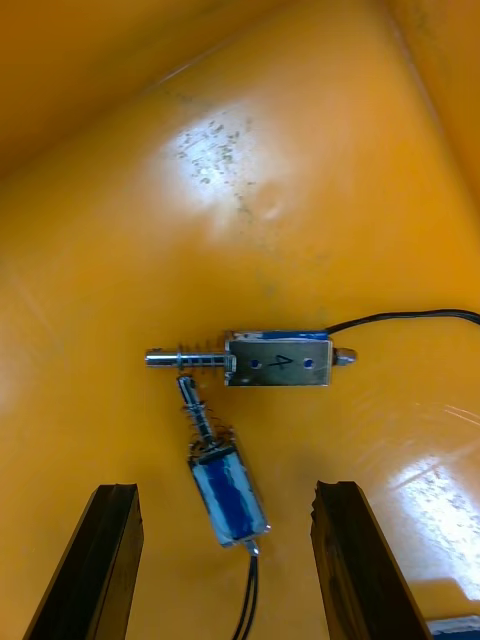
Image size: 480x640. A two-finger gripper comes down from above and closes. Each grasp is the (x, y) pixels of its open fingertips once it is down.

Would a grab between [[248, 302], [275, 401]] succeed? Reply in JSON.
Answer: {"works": true}

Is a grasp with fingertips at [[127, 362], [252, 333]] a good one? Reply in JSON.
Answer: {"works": false, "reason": "finger_hits_object"}

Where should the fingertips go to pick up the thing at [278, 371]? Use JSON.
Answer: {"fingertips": [[153, 448], [272, 418]]}

